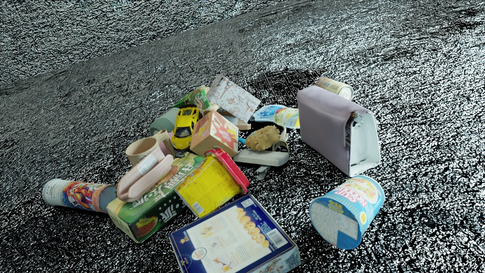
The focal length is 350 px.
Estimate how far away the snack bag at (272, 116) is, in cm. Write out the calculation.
Opposite edges: (252, 114), (299, 122)
Actual span across the line of sight ≈ 13.8 cm
Span in the image = sqrt((299 - 252)^2 + (122 - 114)^2) = 48 px
Distance = focal length * actual span / span in the image = 350 * 13.8 / 48 = 100.6 cm
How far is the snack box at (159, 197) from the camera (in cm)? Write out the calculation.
Opposite edges: (111, 219), (204, 157)
Actual span across the line of sight ≈ 25.5 cm
Span in the image = sqrt((204 - 111)^2 + (219 - 157)^2) = 112 px
Distance = focal length * actual span / span in the image = 350 * 25.5 / 112 = 79.7 cm
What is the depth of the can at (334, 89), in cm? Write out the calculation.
Opposite edges: (318, 79), (353, 95)
Actual span across the line of sight ≈ 11.4 cm
Span in the image = sqrt((353 - 318)^2 + (95 - 79)^2) = 38 px
Distance = focal length * actual span / span in the image = 350 * 11.4 / 38 = 105.0 cm
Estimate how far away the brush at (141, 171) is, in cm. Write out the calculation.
Opposite edges: (119, 199), (169, 154)
Actual span across the line of sight ≈ 14.7 cm
Span in the image = sqrt((169 - 119)^2 + (199 - 154)^2) = 67 px
Distance = focal length * actual span / span in the image = 350 * 14.7 / 67 = 76.8 cm
